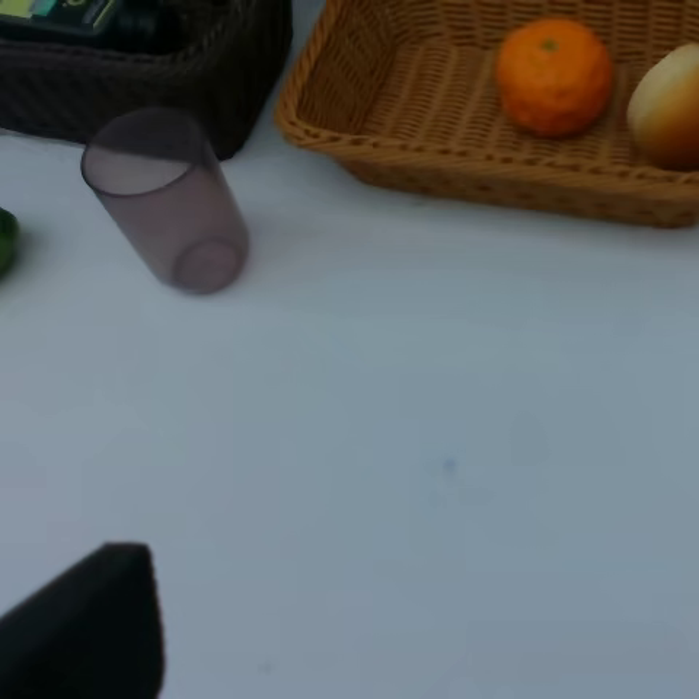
Edge to edge, the cup spans 2.5 inches.
The actual length of the cup is close to 4.5 inches.
